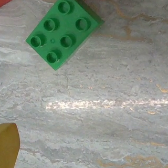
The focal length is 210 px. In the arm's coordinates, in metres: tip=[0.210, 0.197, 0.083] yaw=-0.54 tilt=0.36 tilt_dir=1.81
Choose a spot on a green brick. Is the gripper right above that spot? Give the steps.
Green brick: at (63, 29)
Going straight down, the gripper lands at: (123, 83)
Offset right in the image ~ -0.038 m
Offset up in the image ~ 0.044 m
Image right, in the arm's axes = (cos(yaw), sin(yaw)) = (cos(-0.54), sin(-0.54)) = (0.858, -0.514)
Image up, in the arm's axes = (-sin(yaw), cos(yaw)) = (0.514, 0.858)
Move = offset right * image right + offset up * image up = -0.038 * (0.858, -0.514) + 0.044 * (0.514, 0.858) = (-0.010, 0.057) m
New position = tip + move = (0.210, 0.197) + (-0.010, 0.057) = (0.200, 0.254) m
Length of the move = sqrt((-0.010)**2 + 0.057**2) = 0.058 m
Lined up (within 0.02 m)? 0.058 >= 0.02, so no
